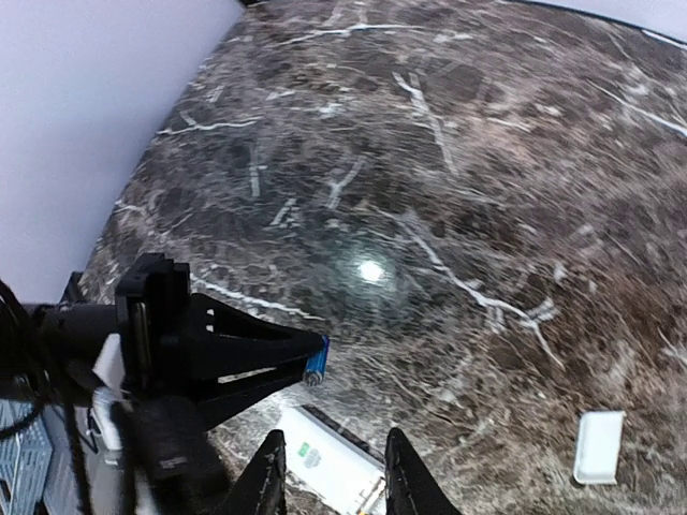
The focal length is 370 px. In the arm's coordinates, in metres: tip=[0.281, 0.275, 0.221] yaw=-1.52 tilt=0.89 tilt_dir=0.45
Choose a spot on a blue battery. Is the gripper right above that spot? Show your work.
Blue battery: at (313, 376)
Going straight down, the gripper lands at: (449, 403)
Error right in the picture ≈ -0.054 m
Error up in the picture ≈ 0.024 m
Picture right, in the arm's axes = (cos(yaw), sin(yaw)) = (cos(-1.52), sin(-1.52)) = (0.051, -0.999)
Picture up, in the arm's axes = (-sin(yaw), cos(yaw)) = (0.999, 0.051)
Move = error right * picture right + error up * picture up = -0.054 * (0.051, -0.999) + 0.024 * (0.999, 0.051) = (0.021, 0.055) m
Target = tip + move = (0.281, 0.275) + (0.021, 0.055) = (0.302, 0.330) m
Length of the move = sqrt(0.021^2 + 0.055^2) = 0.059 m
Lined up (within 0.02 m)? 0.059 >= 0.02, so no
